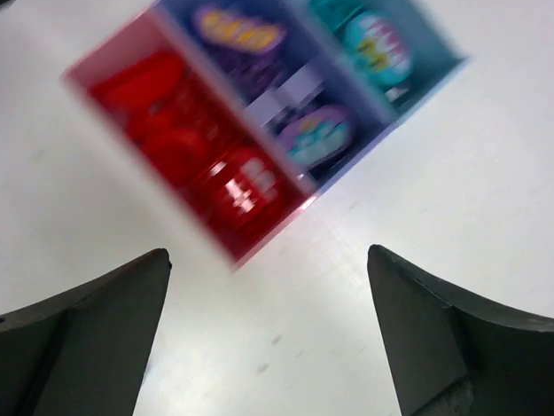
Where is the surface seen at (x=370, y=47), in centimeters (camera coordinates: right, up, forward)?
(7.5, 12.8, 27.7)

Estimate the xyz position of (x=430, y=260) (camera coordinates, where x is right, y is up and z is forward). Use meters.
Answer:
(0.141, -0.048, 0.319)

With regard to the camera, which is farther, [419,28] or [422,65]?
[422,65]

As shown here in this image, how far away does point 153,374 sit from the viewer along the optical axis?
293 mm

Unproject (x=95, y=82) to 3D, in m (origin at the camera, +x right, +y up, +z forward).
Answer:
(-0.125, 0.087, 0.240)

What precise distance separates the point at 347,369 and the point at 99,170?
0.896 ft

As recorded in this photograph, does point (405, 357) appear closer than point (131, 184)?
Yes

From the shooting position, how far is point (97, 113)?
0.727 ft

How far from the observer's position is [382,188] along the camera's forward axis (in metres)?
0.314

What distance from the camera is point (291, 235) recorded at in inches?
12.02

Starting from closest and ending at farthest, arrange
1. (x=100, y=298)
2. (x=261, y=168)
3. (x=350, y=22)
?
(x=100, y=298) < (x=261, y=168) < (x=350, y=22)

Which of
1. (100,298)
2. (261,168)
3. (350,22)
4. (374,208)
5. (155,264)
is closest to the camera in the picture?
(100,298)

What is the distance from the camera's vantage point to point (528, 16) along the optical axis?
329 millimetres

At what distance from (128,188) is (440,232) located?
0.912ft

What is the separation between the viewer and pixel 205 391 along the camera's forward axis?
29.7 centimetres

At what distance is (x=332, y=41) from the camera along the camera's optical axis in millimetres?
294

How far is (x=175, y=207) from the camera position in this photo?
29.5 cm

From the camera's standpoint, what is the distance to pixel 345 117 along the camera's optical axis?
0.276 meters

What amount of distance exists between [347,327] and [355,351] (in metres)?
0.023

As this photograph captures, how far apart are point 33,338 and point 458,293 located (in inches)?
3.89

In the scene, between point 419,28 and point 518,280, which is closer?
point 419,28

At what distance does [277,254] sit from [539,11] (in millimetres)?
339

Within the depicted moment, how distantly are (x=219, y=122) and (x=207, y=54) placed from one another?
0.173 ft
